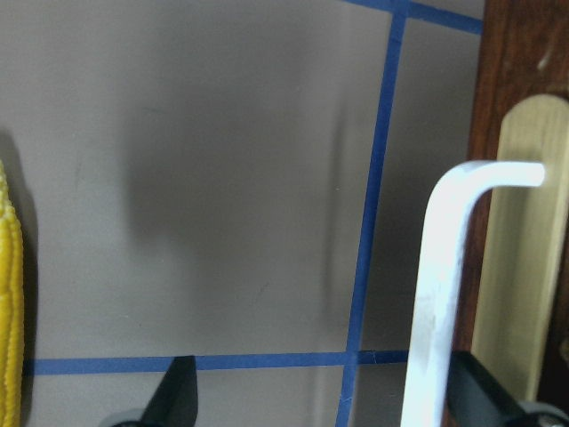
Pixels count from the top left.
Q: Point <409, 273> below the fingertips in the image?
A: No.
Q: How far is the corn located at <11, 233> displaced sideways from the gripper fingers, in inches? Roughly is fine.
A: Probably 6 inches to the left.
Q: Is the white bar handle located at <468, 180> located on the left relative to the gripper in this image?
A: No.
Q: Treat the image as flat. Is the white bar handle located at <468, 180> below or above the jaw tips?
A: The white bar handle located at <468, 180> appears above the jaw tips in the image.
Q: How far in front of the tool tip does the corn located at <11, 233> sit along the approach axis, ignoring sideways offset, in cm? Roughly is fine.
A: Estimated 4 centimeters.
